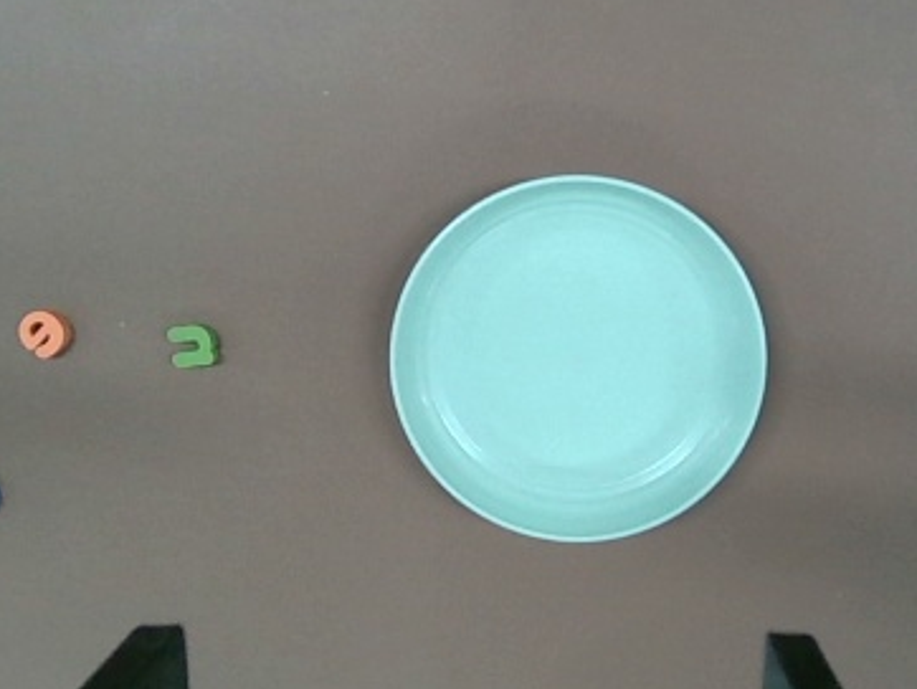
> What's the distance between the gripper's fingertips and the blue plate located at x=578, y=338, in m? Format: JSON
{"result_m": 0.372}
